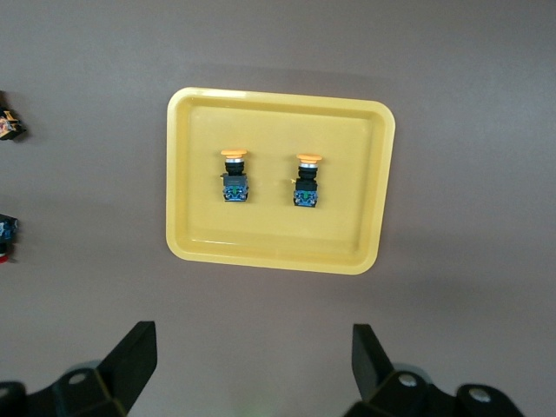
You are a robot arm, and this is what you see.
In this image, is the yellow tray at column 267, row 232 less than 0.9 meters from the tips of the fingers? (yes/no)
Yes.
